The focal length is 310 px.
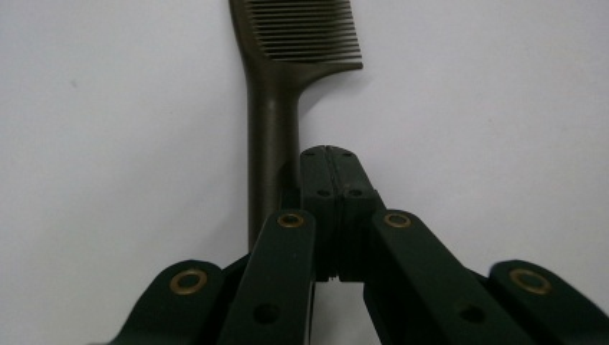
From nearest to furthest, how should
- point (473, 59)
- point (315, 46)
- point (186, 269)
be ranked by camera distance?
point (186, 269)
point (315, 46)
point (473, 59)

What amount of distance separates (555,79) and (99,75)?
19.3cm

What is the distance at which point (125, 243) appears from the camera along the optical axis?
0.381 feet

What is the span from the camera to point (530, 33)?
0.448 feet

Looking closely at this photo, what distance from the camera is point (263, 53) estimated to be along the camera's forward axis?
0.120 m

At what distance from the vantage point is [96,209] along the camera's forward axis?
4.67 inches

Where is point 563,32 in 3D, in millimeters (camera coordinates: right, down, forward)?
(114, -62, 137)

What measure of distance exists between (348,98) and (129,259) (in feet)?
0.344

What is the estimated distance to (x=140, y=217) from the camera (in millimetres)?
118

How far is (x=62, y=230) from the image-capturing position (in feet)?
0.383

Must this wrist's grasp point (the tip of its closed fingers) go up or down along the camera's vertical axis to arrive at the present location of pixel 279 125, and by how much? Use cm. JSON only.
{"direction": "up", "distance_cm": 1.8}

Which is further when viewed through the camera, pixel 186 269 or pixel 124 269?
pixel 124 269

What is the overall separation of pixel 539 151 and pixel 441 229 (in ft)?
0.173

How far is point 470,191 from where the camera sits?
0.399ft

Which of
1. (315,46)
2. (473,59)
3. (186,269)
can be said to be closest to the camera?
(186,269)

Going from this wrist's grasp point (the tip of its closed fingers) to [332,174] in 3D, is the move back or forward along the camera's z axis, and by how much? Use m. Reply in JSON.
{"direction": "back", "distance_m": 0.022}

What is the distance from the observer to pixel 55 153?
0.123 meters

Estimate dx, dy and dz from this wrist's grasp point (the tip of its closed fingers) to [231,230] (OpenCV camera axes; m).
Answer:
(-0.037, 0.020, 0.006)

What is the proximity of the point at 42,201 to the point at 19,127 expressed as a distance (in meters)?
0.034

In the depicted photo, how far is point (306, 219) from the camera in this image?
0.071 metres

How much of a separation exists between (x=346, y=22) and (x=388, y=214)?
0.079m

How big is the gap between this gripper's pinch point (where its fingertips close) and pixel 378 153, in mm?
25

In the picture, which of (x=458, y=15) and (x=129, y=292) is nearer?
(x=129, y=292)

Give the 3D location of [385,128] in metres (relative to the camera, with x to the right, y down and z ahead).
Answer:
(0.033, -0.018, 0.127)

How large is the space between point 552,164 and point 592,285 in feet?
0.152

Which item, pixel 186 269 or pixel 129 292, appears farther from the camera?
pixel 129 292

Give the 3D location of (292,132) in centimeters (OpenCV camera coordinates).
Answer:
(-0.4, -1.3, 10.6)
